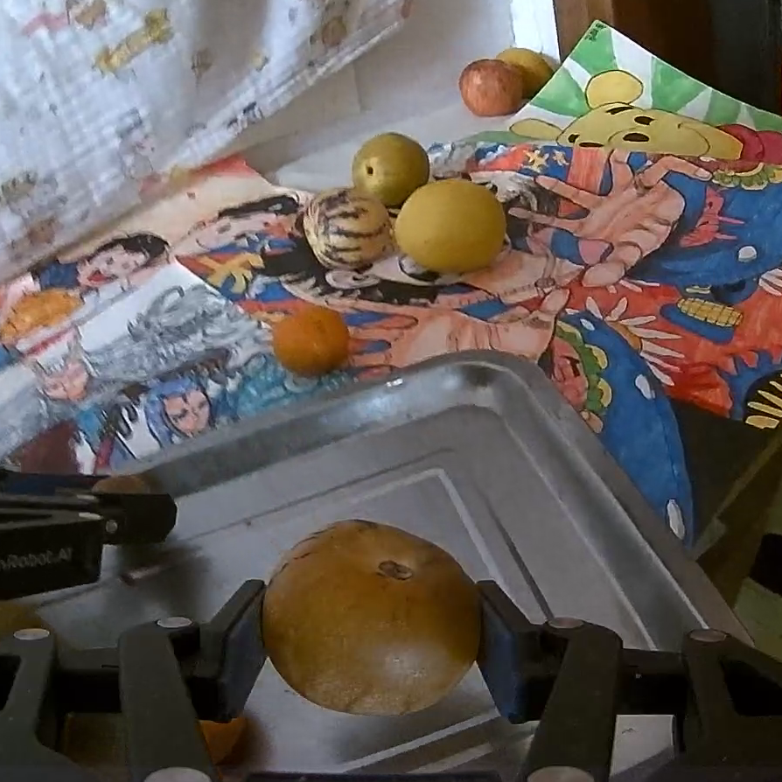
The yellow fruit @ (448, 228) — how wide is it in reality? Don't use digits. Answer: six centimetres
